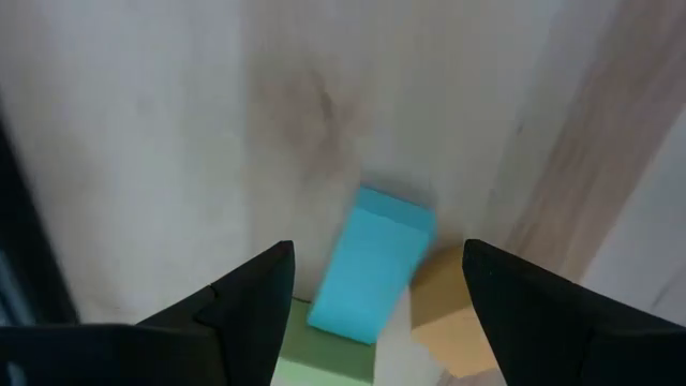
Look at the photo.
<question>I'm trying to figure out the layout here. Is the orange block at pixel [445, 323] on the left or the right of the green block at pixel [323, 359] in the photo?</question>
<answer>Right.</answer>
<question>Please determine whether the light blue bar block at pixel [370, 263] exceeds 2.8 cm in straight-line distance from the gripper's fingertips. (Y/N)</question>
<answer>N.</answer>
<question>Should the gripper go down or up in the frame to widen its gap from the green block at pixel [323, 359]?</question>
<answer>Up.</answer>
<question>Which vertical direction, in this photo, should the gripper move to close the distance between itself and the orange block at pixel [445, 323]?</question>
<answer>Down.</answer>
